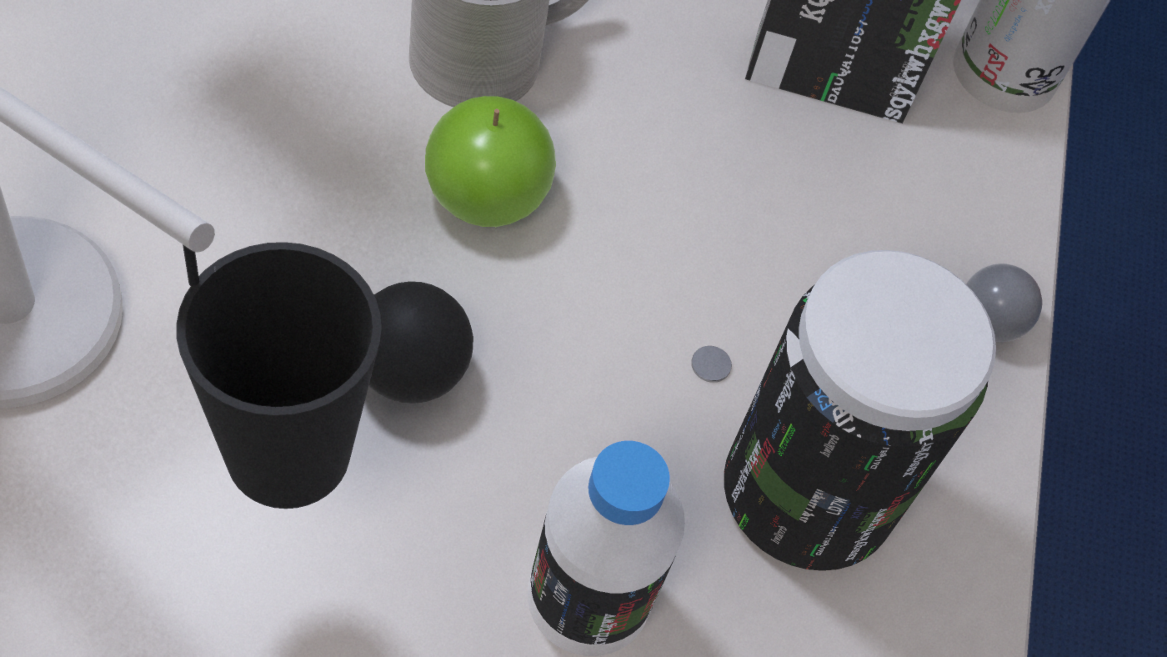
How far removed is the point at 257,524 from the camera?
0.712 metres

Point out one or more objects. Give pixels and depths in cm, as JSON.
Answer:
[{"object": "ball", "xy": [1008, 299], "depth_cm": 78.4}, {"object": "jar", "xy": [858, 408], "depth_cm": 61.3}]

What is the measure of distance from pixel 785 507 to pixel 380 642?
0.186 meters

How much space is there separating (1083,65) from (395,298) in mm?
1655

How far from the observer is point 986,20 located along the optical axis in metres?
0.865

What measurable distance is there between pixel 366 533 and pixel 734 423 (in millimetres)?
186

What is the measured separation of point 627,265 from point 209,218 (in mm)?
211

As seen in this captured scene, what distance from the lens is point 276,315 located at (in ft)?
1.898

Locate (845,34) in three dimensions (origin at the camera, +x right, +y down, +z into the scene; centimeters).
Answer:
(13.8, -15.5, 83.7)

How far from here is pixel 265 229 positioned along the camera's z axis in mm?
794

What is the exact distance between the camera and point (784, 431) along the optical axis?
65.7cm

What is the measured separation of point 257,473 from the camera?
0.570 meters

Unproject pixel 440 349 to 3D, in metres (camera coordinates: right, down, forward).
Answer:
(-0.064, 0.010, 0.714)

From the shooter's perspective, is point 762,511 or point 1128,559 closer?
point 762,511

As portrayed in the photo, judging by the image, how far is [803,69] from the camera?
866 mm

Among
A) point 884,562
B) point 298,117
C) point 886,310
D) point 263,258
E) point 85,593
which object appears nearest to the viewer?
point 263,258

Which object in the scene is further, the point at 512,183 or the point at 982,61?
the point at 982,61

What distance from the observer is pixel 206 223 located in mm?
506
